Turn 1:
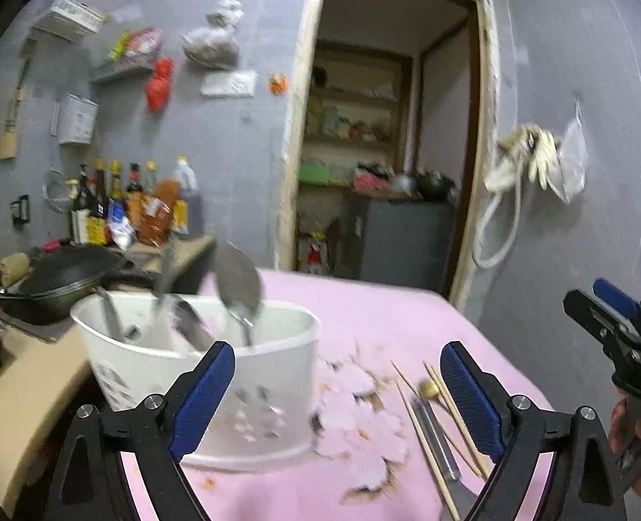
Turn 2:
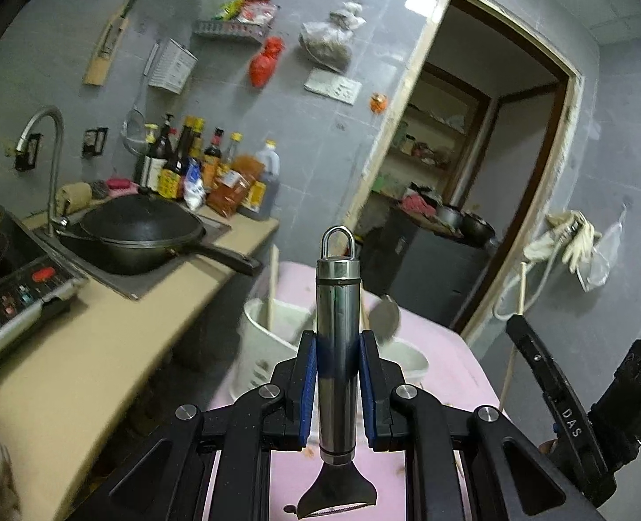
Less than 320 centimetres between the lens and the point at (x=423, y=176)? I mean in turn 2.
Yes
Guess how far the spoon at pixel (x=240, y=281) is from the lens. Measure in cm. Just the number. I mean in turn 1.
18.0
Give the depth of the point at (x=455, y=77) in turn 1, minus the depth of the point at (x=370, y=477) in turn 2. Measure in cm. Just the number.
97.2
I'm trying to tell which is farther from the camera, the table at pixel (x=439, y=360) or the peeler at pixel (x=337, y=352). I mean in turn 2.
table
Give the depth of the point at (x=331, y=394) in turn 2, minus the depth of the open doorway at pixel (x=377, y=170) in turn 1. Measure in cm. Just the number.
-189.5
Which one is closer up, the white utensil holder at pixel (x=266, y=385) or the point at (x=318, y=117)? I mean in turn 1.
white utensil holder at pixel (x=266, y=385)
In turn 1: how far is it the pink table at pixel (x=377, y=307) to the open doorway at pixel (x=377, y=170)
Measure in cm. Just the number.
176.2
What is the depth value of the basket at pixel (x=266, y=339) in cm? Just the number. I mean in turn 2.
21.9
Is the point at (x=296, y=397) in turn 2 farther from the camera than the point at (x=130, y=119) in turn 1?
No
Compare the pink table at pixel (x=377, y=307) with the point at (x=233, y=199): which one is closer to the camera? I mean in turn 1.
pink table at pixel (x=377, y=307)
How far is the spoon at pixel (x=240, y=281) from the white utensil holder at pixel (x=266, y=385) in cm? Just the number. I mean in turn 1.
7.2
